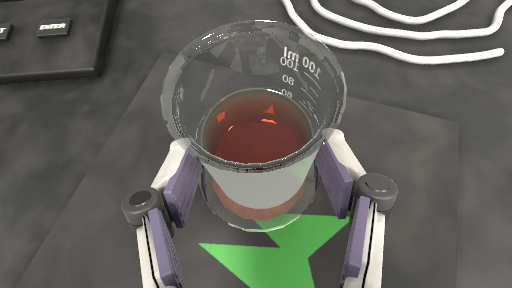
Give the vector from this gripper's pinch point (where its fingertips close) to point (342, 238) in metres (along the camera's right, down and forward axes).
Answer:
(0.058, 0.055, 0.028)

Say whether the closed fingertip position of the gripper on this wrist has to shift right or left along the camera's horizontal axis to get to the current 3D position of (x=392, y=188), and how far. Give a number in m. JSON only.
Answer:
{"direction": "right", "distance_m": 0.052}

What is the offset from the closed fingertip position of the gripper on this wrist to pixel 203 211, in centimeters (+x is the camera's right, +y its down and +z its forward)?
(-3.9, 4.0, 4.0)

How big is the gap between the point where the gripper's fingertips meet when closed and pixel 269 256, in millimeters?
71

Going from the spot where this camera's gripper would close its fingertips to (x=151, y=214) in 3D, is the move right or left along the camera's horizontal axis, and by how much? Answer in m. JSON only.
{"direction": "left", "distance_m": 0.040}

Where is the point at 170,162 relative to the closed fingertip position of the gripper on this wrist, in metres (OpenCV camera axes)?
(-0.042, 0.000, -0.018)

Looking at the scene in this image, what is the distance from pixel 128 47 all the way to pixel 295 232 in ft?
0.784

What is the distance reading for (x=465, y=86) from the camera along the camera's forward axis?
21.1 cm

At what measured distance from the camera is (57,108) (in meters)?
0.222

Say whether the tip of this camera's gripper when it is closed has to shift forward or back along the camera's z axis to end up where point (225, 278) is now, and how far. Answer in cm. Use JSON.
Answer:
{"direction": "forward", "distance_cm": 2.2}

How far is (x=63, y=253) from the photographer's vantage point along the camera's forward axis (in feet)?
0.554

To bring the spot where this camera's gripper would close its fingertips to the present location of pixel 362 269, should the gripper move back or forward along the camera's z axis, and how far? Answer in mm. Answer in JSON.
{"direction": "back", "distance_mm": 64}

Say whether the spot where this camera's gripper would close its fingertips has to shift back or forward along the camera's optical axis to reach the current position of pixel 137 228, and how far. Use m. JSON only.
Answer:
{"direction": "back", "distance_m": 0.040}

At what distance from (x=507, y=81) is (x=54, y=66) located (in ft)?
1.332

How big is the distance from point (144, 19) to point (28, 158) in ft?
0.572

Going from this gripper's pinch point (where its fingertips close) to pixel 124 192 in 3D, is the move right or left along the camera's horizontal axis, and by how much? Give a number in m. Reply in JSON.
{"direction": "left", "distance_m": 0.101}

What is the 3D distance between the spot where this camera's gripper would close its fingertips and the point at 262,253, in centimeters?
6.9

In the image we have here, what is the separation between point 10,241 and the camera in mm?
177

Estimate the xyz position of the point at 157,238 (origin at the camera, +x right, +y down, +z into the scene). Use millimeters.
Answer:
(-34, 32, 83)

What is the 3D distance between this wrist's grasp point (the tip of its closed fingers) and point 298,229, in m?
0.065
